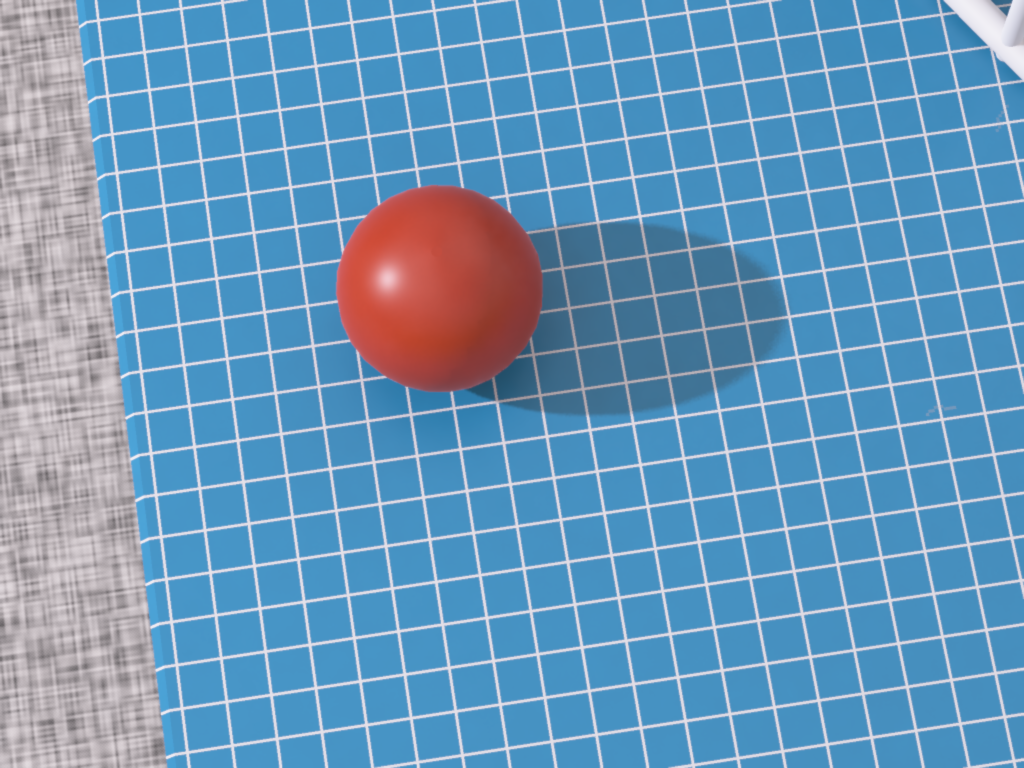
Question: What's the distance to point 585,161 from the camera position (centimeters)?
Answer: Somewhere near 64.7 centimetres.

Question: How far into the scene is the ball at 439,288, counting from the camera (centimeters)?
Answer: It's roughly 59.4 centimetres from the lens.

Question: Is the gap between the camera and point 620,278 smaller than 80 centimetres?
Answer: yes

Question: Need depth of point 454,247 from the camera. Answer in centimeters.
Answer: I'd say 59.6 centimetres.

Question: I need the actual distance from point 893,528 to the ball at 439,288, not the on-screen one. Answer in centimeters.
Answer: I get 11.0 centimetres.

Question: depth of point 893,528
Answer in centimeters.
Answer: Estimated at 62.1 centimetres.

